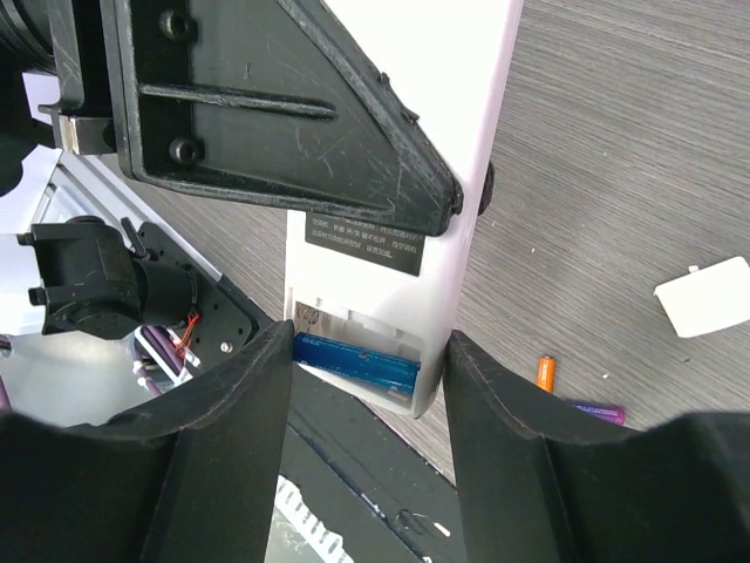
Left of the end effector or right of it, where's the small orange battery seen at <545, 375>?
Right.

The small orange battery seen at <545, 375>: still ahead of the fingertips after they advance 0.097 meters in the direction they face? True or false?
False.

